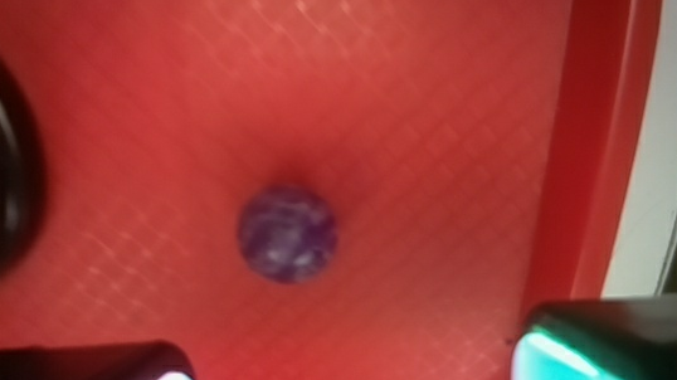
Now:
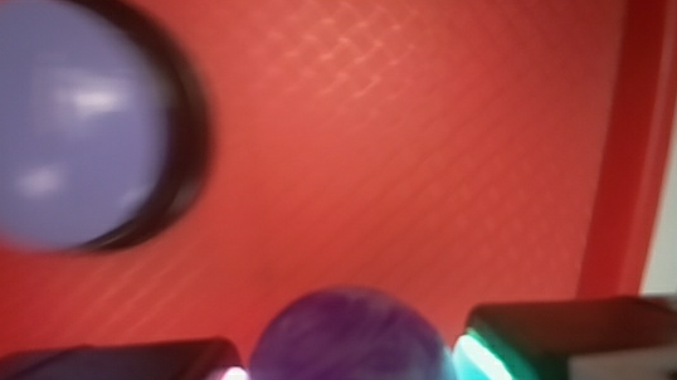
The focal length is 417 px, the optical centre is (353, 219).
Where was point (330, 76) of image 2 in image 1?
[172, 72]
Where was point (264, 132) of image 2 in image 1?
[101, 150]
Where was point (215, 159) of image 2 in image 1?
[49, 186]
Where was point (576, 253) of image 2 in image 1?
[520, 273]
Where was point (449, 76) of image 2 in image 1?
[333, 60]
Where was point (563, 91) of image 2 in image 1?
[492, 71]
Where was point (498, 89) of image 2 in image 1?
[402, 75]
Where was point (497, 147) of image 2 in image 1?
[406, 150]
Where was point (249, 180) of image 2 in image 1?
[93, 209]
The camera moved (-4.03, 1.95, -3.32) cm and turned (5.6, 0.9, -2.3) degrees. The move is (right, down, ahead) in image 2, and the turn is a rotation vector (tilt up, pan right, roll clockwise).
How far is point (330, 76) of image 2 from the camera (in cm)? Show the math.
Same point in image 1: (172, 72)
Lens distortion: small
With the camera's turn undone = (172, 72) rotated by (-5.6, -0.9, 2.3) degrees = (175, 109)
Disparity in x = 175 − 330 = -155 px
Pixels from centre = 175 − 353 = -178 px
Depth = (focal length × move right − pixels from centre × move ahead) / disparity = (417 × (-4.03) − (-178) × (-3.32)) / (-155) = (-1680.51 − 590.96) / (-155) = -2271.47 / (-155) = 14.7 cm
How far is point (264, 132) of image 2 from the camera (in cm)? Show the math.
Same point in image 1: (101, 150)
Lens distortion: too large to triangulate
Depth ≈ 14.7 cm
